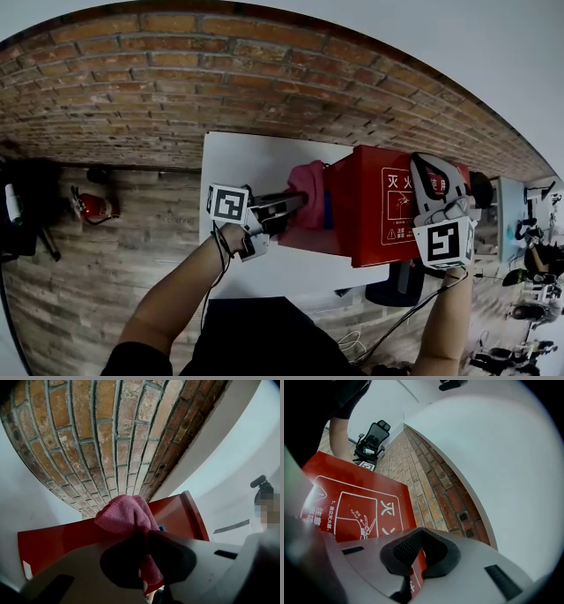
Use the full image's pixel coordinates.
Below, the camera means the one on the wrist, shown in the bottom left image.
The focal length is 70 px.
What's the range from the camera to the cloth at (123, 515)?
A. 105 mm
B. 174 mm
A
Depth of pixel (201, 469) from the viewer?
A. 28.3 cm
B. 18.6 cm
A
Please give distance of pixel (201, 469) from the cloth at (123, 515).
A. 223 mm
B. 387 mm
B
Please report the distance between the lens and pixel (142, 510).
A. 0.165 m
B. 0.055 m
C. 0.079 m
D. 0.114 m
D
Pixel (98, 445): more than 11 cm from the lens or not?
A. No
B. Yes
B
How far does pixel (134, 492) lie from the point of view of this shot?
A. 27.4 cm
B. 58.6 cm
B
